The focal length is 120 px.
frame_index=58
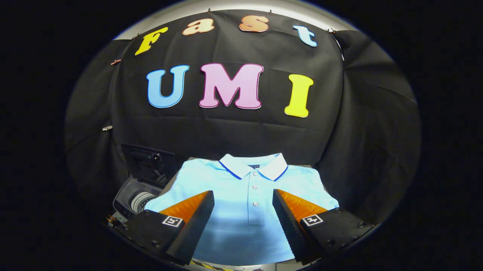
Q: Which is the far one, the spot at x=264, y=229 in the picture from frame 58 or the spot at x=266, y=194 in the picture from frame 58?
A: the spot at x=266, y=194 in the picture from frame 58
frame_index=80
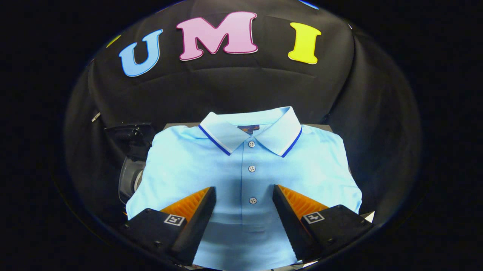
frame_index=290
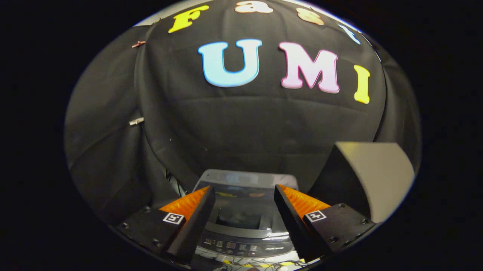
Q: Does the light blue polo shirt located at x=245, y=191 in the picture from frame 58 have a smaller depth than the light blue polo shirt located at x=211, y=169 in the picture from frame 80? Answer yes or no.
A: no
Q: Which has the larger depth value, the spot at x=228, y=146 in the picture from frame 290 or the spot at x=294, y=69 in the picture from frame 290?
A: the spot at x=228, y=146 in the picture from frame 290
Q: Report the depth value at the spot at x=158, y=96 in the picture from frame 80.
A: 54.3 cm
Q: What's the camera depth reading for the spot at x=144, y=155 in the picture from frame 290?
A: 69.5 cm
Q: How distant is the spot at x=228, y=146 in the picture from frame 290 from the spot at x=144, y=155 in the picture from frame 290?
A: 66.1 cm
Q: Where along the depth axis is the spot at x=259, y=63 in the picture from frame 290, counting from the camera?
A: 49.6 cm
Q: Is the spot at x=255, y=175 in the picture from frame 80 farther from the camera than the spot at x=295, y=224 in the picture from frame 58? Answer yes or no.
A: yes
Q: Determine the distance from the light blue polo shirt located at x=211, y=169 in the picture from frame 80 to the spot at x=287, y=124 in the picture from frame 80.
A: 14.5 cm
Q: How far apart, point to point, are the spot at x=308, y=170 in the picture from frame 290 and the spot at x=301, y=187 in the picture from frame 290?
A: 24.4 cm
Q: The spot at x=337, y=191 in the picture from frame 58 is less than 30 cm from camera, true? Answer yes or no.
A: no
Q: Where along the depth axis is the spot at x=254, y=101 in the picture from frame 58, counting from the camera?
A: 67.9 cm
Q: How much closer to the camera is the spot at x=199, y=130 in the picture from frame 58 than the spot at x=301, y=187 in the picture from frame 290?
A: 19.0 cm
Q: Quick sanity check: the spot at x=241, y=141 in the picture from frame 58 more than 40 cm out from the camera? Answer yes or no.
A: yes
